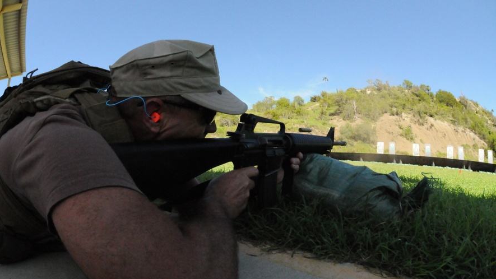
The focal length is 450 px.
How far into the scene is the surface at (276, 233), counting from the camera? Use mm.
Maybe 1361 mm.
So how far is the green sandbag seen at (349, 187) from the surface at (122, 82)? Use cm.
About 74.7 cm, straight-line.
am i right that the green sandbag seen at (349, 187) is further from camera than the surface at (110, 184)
yes
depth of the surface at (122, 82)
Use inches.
42.5 in or so.
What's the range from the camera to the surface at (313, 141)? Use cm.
156.8 cm, roughly.
